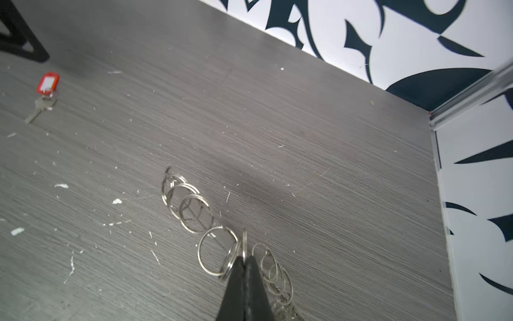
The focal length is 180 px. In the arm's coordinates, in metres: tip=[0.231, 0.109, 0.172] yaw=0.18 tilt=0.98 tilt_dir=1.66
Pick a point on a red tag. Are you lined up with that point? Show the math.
Red tag: pixel (49, 81)
Where the gripper would land if lowered straight down: (226, 267)
Error right in the image ≈ -0.317 m
Error up in the image ≈ 0.265 m
Image right, in the arm's axes = (cos(yaw), sin(yaw)) = (cos(0.18), sin(0.18)) = (0.984, 0.179)
Image up, in the arm's axes = (-sin(yaw), cos(yaw)) = (-0.179, 0.984)
Move = error right × image right + error up × image up = -0.317 × (0.984, 0.179) + 0.265 × (-0.179, 0.984) = (-0.359, 0.204) m
Target = tip + move = (0.231, 0.109) + (-0.359, 0.204) = (-0.128, 0.313) m
Distance to move = √((-0.359)² + 0.204²) = 0.413 m
Lined up (within 0.02 m)? 0.413 ≥ 0.02, so no
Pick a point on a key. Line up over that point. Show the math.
Key: pixel (45, 103)
Where the gripper would land if lowered straight down: (226, 267)
Error right in the image ≈ -0.304 m
Error up in the image ≈ 0.223 m
Image right, in the arm's axes = (cos(yaw), sin(yaw)) = (cos(0.18), sin(0.18)) = (0.984, 0.179)
Image up, in the arm's axes = (-sin(yaw), cos(yaw)) = (-0.179, 0.984)
Move = error right × image right + error up × image up = -0.304 × (0.984, 0.179) + 0.223 × (-0.179, 0.984) = (-0.339, 0.165) m
Target = tip + move = (0.231, 0.109) + (-0.339, 0.165) = (-0.108, 0.274) m
Distance to move = √((-0.339)² + 0.165²) = 0.377 m
Lined up before the move (within 0.02 m)? 0.377 ≥ 0.02, so no
